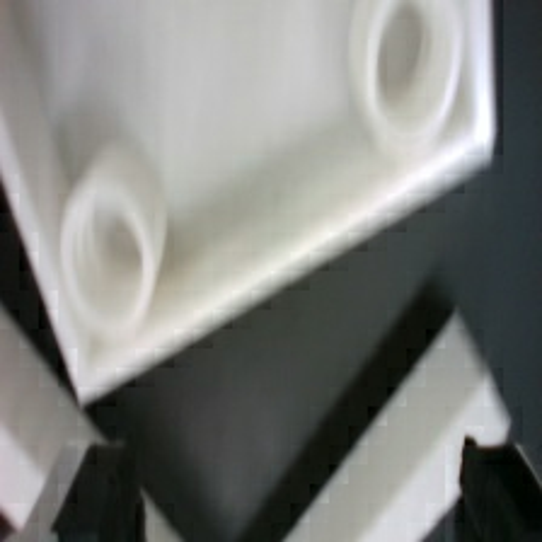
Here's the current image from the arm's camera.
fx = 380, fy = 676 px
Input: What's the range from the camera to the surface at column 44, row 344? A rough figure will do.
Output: ~7 in
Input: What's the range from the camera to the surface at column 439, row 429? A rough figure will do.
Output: ~7 in
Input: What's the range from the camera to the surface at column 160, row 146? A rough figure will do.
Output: ~6 in
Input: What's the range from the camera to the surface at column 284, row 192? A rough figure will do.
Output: ~7 in
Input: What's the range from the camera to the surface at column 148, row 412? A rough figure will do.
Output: ~7 in
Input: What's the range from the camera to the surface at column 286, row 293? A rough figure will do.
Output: ~7 in
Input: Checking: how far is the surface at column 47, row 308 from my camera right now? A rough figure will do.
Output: ~7 in
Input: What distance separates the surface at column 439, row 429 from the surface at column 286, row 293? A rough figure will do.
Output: ~3 in
